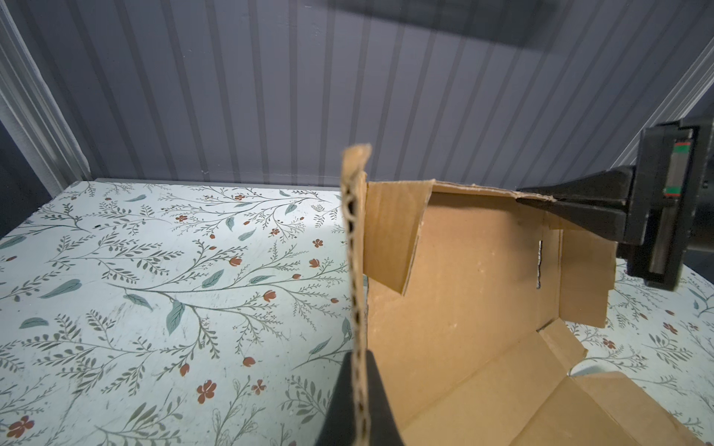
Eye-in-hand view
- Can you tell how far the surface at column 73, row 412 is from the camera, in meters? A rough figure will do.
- 0.20 m
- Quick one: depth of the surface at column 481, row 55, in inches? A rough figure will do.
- 18 in
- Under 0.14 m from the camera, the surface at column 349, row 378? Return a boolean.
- True
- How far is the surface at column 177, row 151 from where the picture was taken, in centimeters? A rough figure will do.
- 46 cm
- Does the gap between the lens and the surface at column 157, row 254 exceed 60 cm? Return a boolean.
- False
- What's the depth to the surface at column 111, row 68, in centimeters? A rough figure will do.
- 37 cm
